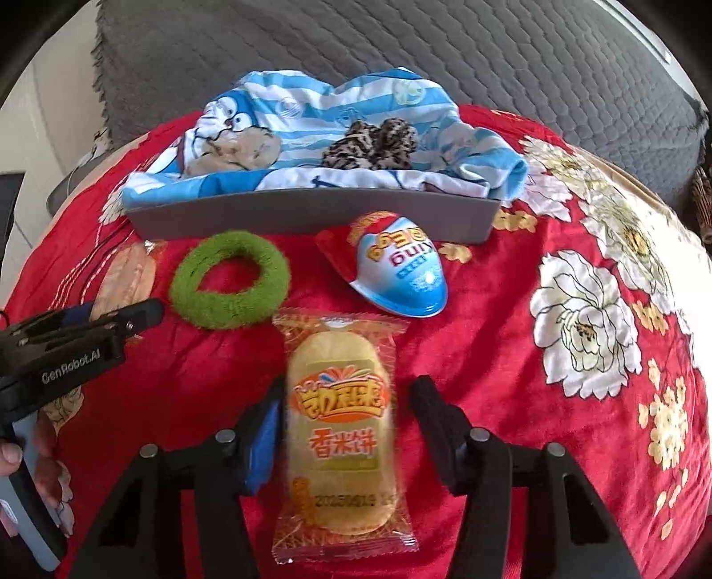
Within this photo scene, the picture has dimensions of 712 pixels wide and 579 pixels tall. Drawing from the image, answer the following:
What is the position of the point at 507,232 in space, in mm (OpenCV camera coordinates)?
(111, -57, 170)

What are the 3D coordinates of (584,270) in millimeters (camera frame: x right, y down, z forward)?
(169, -30, 146)

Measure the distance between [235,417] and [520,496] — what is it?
141 mm

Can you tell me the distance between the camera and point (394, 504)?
0.08 m

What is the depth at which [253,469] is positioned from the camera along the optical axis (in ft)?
0.22

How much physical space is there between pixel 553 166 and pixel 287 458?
1.272 feet

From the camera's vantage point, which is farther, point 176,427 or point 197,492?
point 176,427

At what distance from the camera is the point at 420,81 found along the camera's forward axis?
0.22 m

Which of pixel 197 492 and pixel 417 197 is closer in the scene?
pixel 197 492

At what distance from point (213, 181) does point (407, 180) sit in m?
0.13

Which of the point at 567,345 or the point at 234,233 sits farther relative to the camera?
the point at 234,233

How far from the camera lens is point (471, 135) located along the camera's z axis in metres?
0.17

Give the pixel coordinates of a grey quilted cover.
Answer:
[400, 45]

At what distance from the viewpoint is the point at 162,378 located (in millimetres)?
128

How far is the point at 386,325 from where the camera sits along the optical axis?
0.12 m

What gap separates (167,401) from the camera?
119 mm

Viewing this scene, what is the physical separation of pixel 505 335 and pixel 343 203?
12.1 centimetres

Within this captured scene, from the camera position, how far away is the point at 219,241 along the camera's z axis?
16.3 cm
